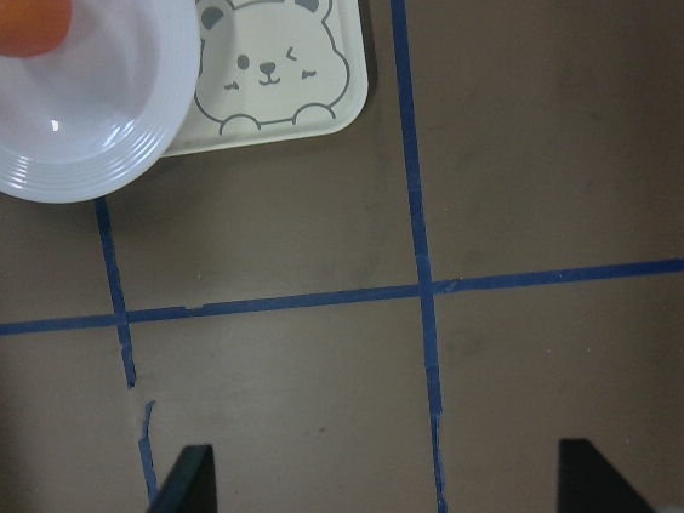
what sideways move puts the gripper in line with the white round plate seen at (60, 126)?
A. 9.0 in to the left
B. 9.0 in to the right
A
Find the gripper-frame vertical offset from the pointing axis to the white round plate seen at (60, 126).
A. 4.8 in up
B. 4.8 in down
A
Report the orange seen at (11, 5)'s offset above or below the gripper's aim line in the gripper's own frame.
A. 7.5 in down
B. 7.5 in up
B
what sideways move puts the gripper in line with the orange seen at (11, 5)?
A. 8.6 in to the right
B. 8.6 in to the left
B
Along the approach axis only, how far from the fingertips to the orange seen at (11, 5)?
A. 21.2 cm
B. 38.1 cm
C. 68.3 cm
A
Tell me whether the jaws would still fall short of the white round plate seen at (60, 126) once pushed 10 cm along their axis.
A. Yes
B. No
A
